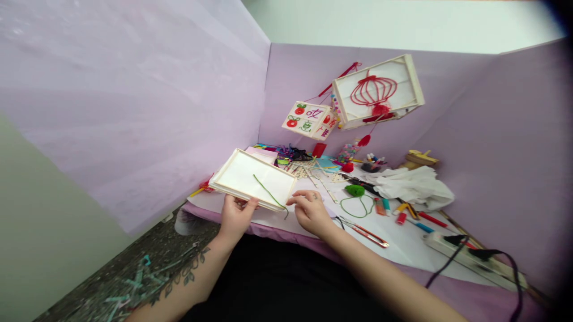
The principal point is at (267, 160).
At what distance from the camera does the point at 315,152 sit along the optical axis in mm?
771

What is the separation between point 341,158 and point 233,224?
27.10 inches

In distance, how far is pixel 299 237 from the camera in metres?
0.34

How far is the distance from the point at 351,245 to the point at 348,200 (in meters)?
0.25

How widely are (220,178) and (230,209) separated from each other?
0.09 m

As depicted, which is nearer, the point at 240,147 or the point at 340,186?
the point at 340,186

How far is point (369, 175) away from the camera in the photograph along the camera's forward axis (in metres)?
0.66

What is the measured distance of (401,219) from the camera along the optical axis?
0.42 metres

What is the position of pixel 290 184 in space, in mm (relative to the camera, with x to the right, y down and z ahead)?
(62, 86, 386)

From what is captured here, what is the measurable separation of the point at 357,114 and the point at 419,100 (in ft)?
0.49

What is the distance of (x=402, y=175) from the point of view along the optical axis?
54.6 cm

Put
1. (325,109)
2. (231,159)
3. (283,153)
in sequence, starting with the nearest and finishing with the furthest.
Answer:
(231,159)
(325,109)
(283,153)

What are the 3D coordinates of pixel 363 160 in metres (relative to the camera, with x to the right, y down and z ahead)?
(0.492, -0.004, 0.724)

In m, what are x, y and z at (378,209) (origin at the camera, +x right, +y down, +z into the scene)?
(0.354, 0.205, 0.450)

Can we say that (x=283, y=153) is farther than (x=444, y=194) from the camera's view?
Yes

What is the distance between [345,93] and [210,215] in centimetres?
64.4

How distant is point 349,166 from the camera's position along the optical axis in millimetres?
656

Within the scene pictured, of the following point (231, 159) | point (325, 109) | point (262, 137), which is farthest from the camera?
point (262, 137)

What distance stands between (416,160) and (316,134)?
1.327 feet

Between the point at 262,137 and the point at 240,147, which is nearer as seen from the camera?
the point at 240,147

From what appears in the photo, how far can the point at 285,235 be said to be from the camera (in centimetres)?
34.2

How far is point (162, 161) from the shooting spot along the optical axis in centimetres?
28.4

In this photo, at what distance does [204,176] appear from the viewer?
43.3cm
